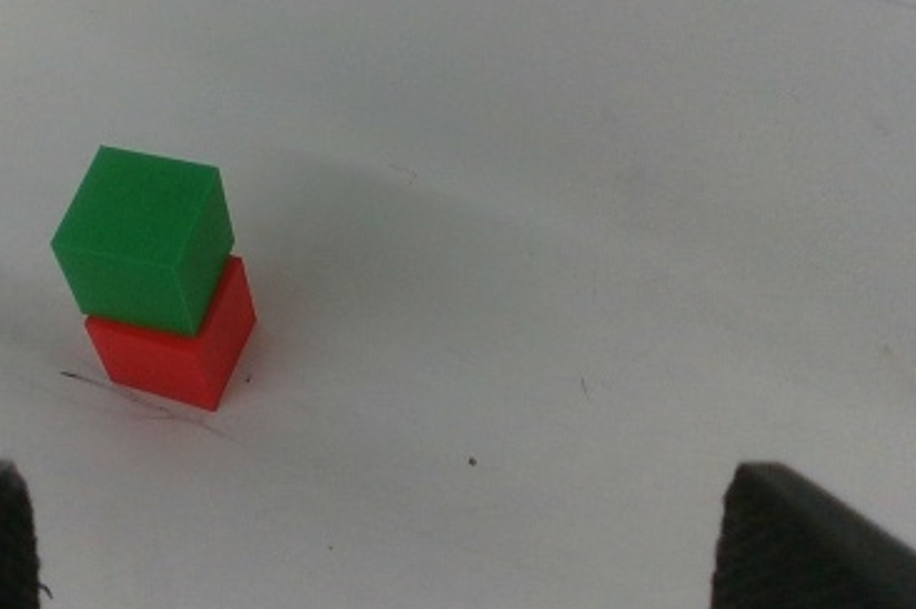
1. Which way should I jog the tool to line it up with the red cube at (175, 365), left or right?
Left
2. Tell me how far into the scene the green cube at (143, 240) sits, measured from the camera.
410 mm
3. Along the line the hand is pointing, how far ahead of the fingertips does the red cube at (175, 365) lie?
311 mm
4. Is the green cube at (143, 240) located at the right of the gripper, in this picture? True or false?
False
